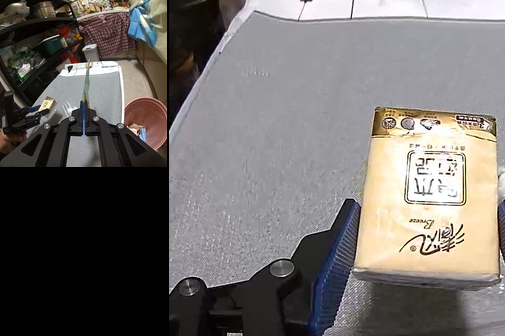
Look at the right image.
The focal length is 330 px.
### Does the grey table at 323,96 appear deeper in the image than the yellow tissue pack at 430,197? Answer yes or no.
yes

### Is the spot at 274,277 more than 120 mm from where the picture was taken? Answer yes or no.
no

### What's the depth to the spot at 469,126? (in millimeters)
128 mm

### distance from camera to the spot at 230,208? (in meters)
0.225 m

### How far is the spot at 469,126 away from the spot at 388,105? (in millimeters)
152 mm

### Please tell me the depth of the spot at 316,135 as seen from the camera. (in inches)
10.2 in

